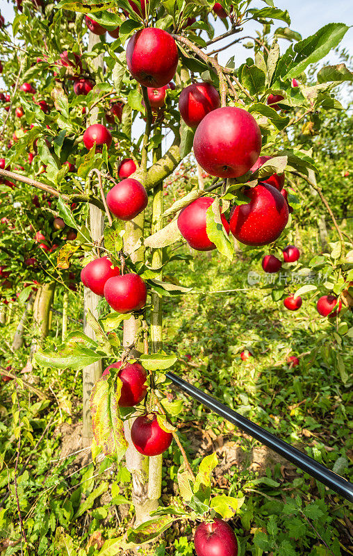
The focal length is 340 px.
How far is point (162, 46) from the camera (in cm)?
40.8
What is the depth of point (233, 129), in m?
0.320
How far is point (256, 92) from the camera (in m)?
0.377
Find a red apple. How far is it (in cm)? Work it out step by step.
Position in the image: (227, 142)
Endpoints: (214, 175), (240, 108)
Size in pixels = sqrt((240 - 214)^2 + (175 - 108)^2) = 72 px
Real size ≈ 6.9 cm
Depth = focal length * real size / size in pixels = 340 * 6.9 / 72 = 32.6 cm
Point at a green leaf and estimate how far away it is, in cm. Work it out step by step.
Position in the image: (108, 418)
Endpoints: (102, 377), (115, 460)
Size in pixels = sqrt((115 - 102)^2 + (460 - 377)^2) = 84 px
Real size ≈ 11.4 cm
Depth = focal length * real size / size in pixels = 340 * 11.4 / 84 = 46.1 cm
